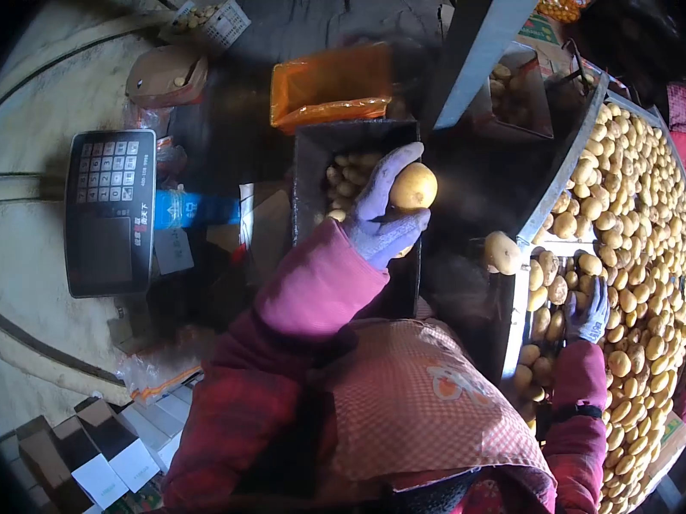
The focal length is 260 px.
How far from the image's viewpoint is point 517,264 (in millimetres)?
311

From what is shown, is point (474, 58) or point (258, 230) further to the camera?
point (258, 230)

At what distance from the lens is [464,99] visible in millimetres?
357

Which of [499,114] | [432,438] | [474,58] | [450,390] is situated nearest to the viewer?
[432,438]

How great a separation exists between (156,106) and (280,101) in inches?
62.30

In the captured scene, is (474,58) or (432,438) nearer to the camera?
(432,438)

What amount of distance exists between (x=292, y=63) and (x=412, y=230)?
2.073 ft

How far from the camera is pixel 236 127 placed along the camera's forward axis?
132.7cm

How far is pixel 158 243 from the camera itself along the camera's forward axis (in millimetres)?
1240

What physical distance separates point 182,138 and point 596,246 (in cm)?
218.4

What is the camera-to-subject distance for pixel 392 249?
0.748 feet

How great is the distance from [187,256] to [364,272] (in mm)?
1550

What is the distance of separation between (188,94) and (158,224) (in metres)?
1.58

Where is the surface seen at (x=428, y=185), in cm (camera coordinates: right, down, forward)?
(8.0, -6.8, 23.1)

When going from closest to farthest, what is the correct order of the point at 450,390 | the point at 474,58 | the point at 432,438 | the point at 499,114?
the point at 432,438, the point at 450,390, the point at 474,58, the point at 499,114

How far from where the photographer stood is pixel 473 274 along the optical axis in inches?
19.11

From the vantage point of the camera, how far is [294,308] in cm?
23.6

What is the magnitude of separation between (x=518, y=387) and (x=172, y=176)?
6.694 ft

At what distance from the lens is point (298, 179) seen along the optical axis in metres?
0.52

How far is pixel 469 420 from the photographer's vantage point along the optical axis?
151mm

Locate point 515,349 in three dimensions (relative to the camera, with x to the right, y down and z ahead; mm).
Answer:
(272, 148, 335)

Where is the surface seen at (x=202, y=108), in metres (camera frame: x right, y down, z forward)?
(-0.988, -1.032, 1.428)
